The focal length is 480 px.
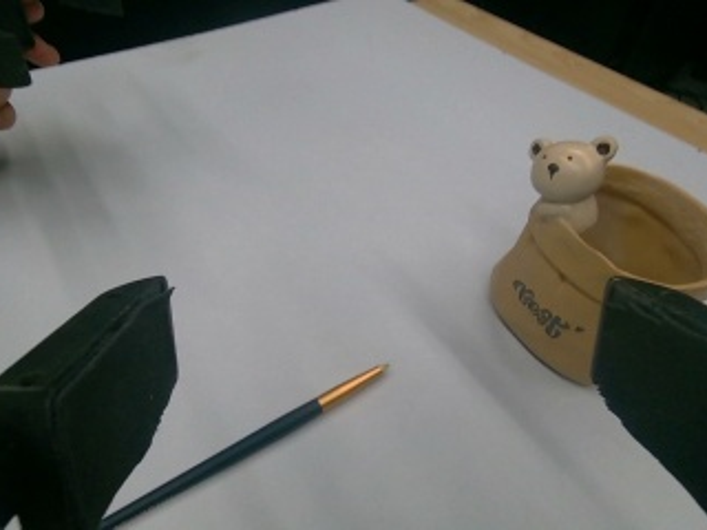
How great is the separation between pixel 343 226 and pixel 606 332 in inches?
8.99

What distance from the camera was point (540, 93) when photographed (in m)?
0.429

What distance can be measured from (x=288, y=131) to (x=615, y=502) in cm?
31.4

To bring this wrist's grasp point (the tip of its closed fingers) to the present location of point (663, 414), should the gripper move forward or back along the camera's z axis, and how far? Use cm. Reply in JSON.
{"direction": "back", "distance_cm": 3.6}

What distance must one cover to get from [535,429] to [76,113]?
40.1cm

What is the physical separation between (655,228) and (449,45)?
0.335 metres

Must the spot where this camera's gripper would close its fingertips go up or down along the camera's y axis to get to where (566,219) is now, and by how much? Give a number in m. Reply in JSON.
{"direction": "up", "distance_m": 0.025}

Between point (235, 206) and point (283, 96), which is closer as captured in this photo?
point (235, 206)

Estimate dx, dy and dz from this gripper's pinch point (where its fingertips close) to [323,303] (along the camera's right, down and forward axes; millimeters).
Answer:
(-22, 15, 152)

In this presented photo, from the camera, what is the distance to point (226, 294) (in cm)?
26.7

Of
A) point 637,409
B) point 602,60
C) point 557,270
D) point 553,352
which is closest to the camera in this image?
point 637,409

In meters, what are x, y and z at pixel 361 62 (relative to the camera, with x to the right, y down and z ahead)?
(0.007, -0.194, 0.459)

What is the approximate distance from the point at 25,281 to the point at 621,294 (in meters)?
0.295

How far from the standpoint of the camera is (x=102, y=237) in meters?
0.292

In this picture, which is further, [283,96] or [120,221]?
[283,96]

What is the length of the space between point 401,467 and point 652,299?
15.4cm

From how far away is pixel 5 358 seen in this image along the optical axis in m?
0.233

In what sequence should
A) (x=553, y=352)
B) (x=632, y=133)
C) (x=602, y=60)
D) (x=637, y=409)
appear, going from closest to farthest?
(x=637, y=409) → (x=553, y=352) → (x=632, y=133) → (x=602, y=60)

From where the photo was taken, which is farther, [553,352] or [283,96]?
[283,96]

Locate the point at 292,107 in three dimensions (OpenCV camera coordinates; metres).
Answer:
(-0.051, -0.133, 0.401)

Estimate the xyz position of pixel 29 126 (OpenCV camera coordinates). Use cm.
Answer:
(-25.4, -10.9, 36.7)

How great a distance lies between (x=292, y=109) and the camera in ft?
1.310

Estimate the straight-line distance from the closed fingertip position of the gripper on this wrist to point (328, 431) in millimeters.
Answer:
125

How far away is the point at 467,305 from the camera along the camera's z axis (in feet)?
0.878

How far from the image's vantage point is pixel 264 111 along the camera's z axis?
0.396 meters

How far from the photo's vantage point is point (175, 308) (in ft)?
0.852

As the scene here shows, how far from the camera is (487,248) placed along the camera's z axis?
29.8 centimetres
